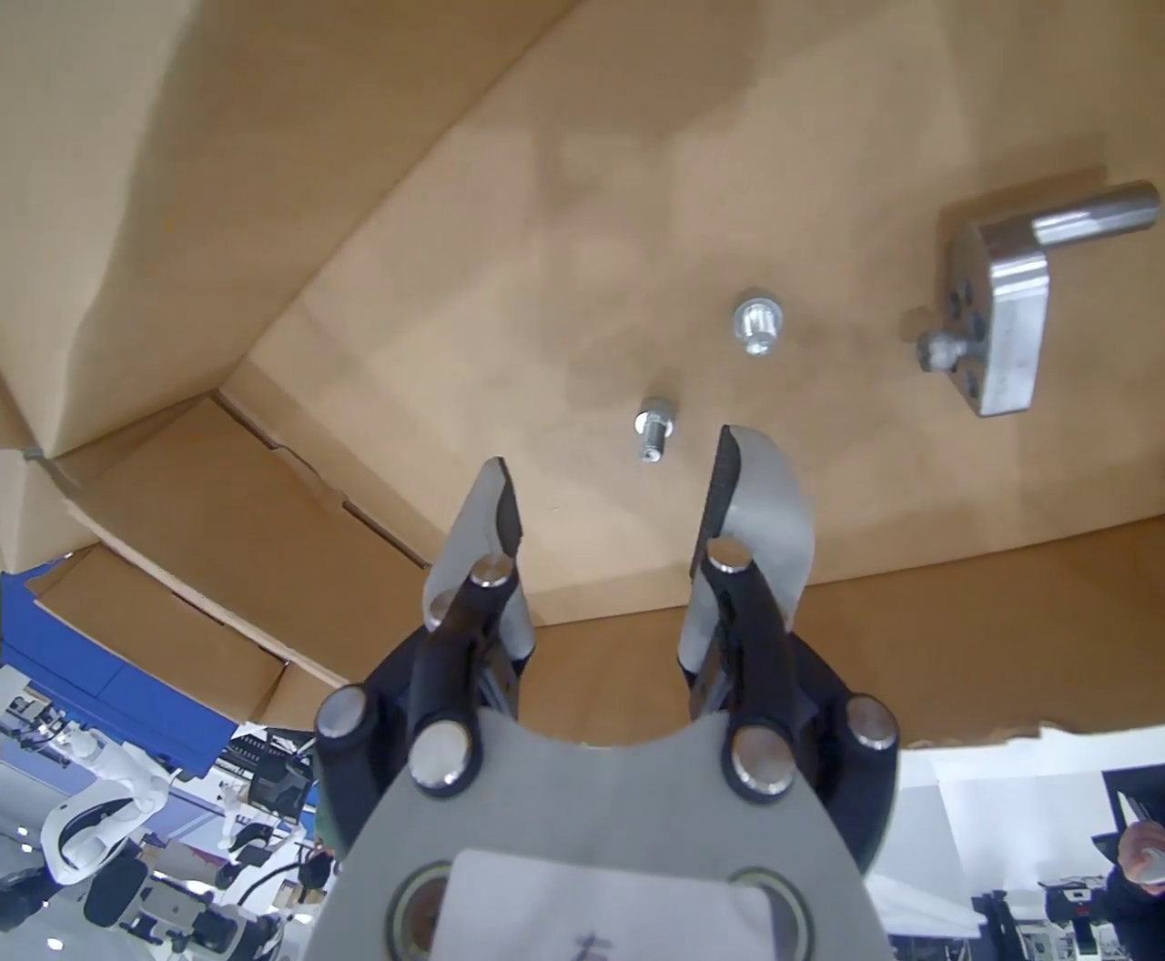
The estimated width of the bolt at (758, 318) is 0.5 in.
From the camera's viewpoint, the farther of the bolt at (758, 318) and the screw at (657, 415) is the screw.
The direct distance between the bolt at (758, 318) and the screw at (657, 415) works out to 1.6 in.
